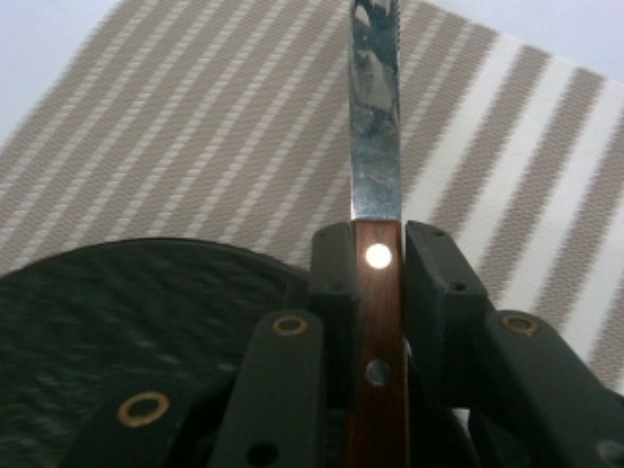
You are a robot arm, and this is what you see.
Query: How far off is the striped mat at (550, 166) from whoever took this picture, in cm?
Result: Roughly 15.2cm from the viewpoint.
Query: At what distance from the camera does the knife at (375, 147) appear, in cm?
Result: The depth is 9.8cm.
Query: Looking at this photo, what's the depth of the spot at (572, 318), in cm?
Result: The camera is 13.7cm from the spot at (572, 318).
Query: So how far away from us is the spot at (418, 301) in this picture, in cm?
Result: The spot at (418, 301) sits about 8.4cm away.
